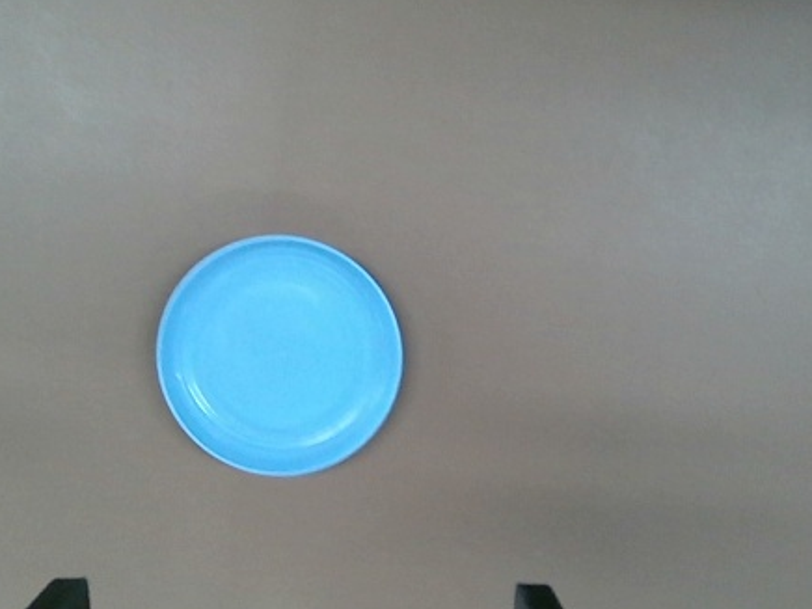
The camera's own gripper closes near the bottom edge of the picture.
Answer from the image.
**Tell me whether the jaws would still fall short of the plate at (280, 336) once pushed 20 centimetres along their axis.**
yes

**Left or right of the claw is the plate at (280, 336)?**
left

